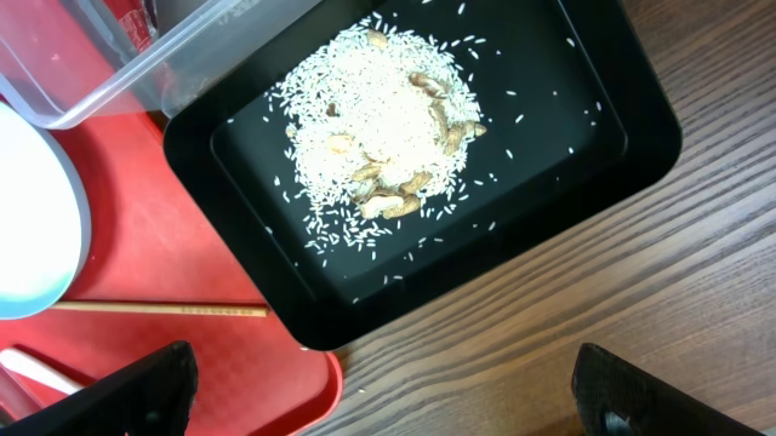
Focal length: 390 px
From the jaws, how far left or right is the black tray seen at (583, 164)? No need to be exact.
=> right by 5 inches
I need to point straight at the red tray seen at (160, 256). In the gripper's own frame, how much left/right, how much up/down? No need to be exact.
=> left by 7 inches / down by 3 inches
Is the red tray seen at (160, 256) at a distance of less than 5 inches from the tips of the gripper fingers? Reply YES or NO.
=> NO
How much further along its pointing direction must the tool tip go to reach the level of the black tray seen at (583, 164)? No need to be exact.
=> 7 inches
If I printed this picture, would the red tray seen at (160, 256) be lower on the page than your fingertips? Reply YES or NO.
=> NO
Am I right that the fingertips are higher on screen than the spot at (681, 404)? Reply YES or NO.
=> YES
